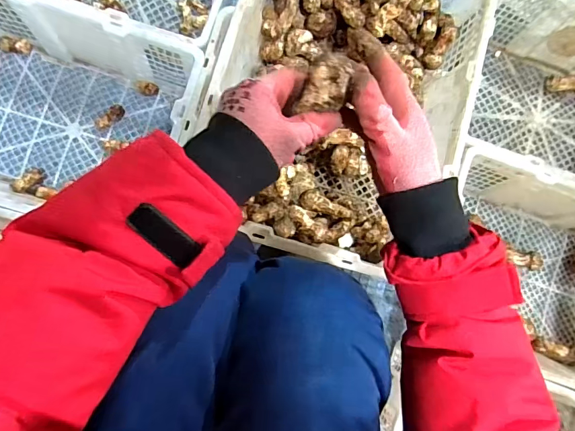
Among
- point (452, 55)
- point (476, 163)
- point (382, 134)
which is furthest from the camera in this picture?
point (476, 163)

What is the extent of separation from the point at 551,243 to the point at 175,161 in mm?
897

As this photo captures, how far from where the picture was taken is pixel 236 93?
0.307 m

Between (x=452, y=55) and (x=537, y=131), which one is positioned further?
(x=537, y=131)

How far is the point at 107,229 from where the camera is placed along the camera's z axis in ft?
0.853

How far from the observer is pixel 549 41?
85.3 centimetres

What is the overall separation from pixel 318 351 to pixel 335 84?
0.700 ft

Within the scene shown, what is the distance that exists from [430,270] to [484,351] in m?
0.079

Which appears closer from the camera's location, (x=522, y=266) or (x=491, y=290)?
(x=491, y=290)

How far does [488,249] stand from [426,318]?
80 mm

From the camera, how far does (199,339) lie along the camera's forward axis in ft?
1.071

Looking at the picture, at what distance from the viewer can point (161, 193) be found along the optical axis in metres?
0.259

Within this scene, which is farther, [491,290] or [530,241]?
[530,241]

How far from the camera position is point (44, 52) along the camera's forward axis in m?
0.797

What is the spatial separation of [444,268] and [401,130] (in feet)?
0.376

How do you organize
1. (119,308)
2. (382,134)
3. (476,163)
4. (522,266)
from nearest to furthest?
(119,308) → (382,134) → (476,163) → (522,266)

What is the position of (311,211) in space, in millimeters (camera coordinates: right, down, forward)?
(37, -6, 631)

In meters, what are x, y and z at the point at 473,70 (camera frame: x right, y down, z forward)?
(0.259, -0.202, 0.559)

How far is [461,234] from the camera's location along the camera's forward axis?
1.085ft

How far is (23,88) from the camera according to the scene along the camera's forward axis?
0.787m

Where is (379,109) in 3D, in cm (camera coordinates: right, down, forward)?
(7.1, -8.1, 30.8)

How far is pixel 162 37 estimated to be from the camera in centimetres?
67.6
